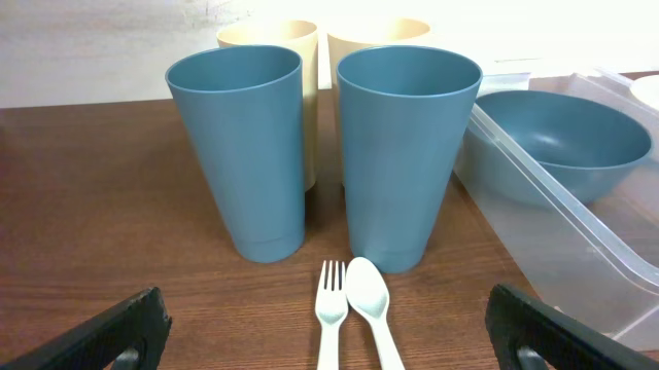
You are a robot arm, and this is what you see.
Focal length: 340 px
Q1. Where along the depth axis is the container @ (x=577, y=236), counting from the camera in m?
A1. 0.206 m.

Q2. Estimate the distance from the camera to the bowl @ (x=561, y=135). Use m.
A2. 0.400 m.

Q3. Would you say the bowl @ (x=561, y=135) is left or right of the gripper?
A3. Right.

Q4. Does the container @ (x=577, y=236) sit on the left-hand side of the gripper in this picture? Write 1 for yes and 0 for no.
A4. 0

